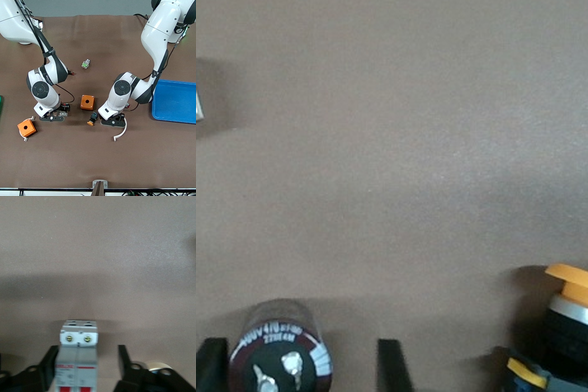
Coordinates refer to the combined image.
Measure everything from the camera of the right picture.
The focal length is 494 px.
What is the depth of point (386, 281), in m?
0.185
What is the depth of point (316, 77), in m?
0.187
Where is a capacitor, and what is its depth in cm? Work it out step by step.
Pixel: (280, 381)
Edge pixels: (231, 354), (332, 375)
Size in pixels = sqrt((332 - 231)^2 + (375 - 354)^2) = 103 px
Actual size: about 2.9 cm
Depth = focal length * actual size / size in pixels = 494 * 2.9 / 103 = 13.9 cm
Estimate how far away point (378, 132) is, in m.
0.188
